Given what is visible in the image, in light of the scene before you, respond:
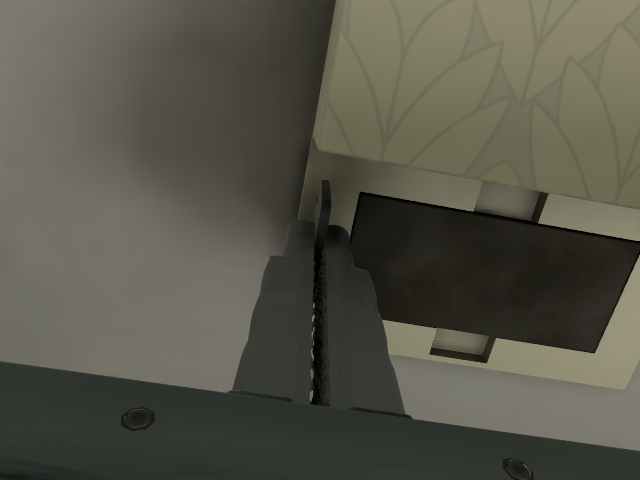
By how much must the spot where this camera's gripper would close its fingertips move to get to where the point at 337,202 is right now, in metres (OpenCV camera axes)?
(0.011, -0.022, 0.019)

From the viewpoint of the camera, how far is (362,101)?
107mm

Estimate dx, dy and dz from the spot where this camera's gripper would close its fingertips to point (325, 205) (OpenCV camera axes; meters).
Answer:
(0.004, -0.017, -0.031)

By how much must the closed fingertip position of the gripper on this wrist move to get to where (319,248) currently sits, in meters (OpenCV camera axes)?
(0.002, 0.000, -0.029)

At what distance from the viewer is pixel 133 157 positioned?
0.757ft

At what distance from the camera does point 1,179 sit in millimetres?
234

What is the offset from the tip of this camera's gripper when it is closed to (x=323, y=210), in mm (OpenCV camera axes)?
(4, -15, -32)

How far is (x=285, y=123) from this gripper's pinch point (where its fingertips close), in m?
0.065

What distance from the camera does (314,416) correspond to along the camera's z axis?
7.5 centimetres

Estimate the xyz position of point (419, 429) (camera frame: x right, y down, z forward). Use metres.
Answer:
(0.016, 0.031, 0.076)

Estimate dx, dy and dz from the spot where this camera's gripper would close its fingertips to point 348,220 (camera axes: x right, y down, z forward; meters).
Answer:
(0.016, -0.013, 0.022)

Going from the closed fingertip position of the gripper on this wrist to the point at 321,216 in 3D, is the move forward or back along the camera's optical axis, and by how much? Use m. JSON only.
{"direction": "back", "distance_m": 0.032}

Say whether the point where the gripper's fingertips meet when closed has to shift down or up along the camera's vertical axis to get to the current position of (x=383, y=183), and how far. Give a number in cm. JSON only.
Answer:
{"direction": "up", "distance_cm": 3.1}

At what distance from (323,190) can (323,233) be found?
0.024 m

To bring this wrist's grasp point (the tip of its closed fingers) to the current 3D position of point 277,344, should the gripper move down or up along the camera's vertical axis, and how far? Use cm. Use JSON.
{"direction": "down", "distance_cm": 2.2}

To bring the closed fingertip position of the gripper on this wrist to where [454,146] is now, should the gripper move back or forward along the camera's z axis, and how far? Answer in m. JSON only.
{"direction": "back", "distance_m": 0.098}

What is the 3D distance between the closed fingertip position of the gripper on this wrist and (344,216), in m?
0.030

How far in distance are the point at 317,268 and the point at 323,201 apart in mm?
27

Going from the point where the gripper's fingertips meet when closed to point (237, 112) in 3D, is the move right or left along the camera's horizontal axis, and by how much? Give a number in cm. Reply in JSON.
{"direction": "left", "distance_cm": 3.8}
